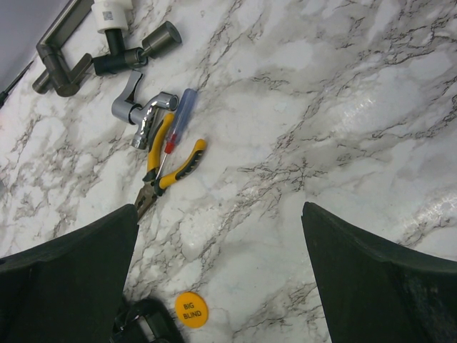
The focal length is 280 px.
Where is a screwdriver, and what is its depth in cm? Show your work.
Pixel: (188, 101)
Endpoints: (159, 176), (192, 89)
Span in the image = √((192 - 159)² + (176 - 89)²) = 93 px
Actual span ≈ 11.9 cm
Distance from the camera = focal length · actual span / span in the image = 280 · 11.9 / 93 = 35.8 cm
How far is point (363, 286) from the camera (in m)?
0.081
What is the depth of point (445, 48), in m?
0.246
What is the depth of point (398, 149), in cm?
26.7
